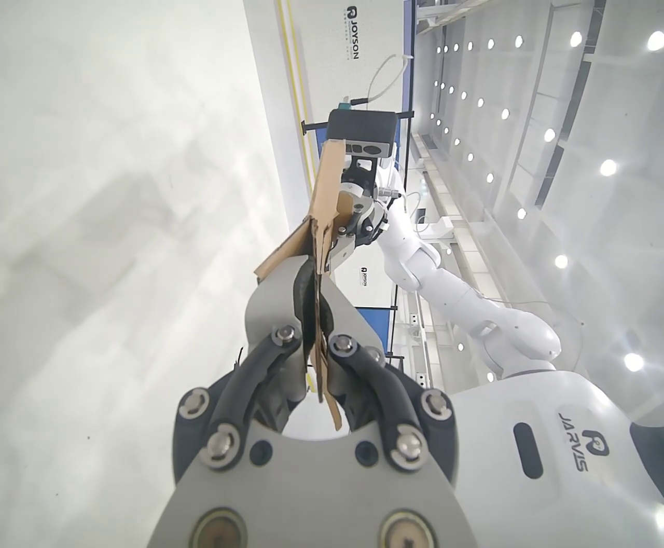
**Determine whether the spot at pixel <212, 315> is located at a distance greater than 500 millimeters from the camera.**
No

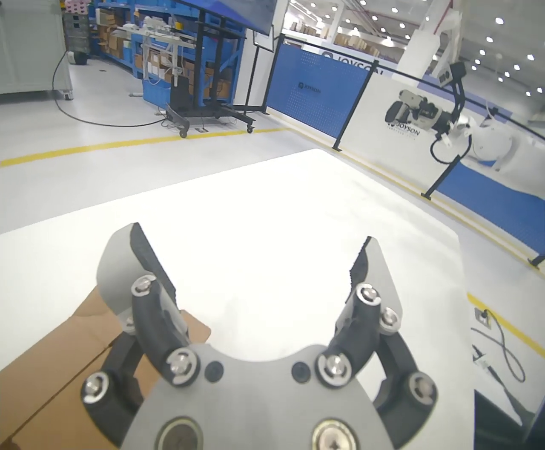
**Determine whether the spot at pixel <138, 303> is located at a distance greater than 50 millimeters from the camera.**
Yes

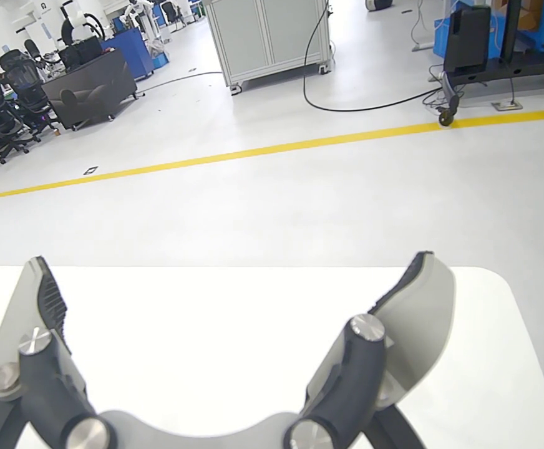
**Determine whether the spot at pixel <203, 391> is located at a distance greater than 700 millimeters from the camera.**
No

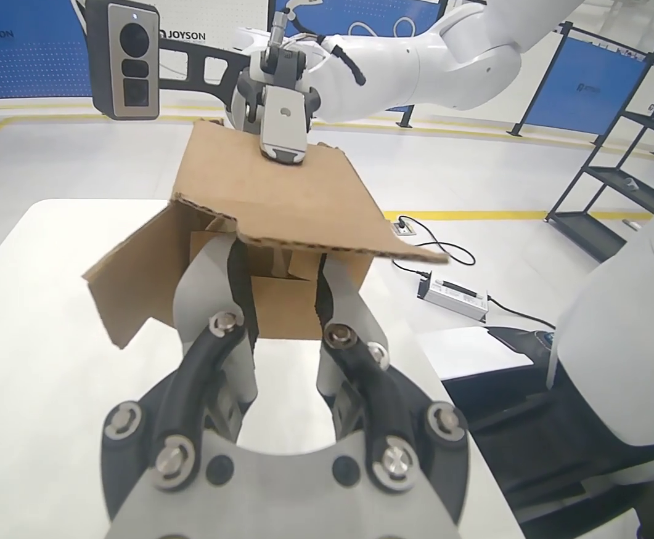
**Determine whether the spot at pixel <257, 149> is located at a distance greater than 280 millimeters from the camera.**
No

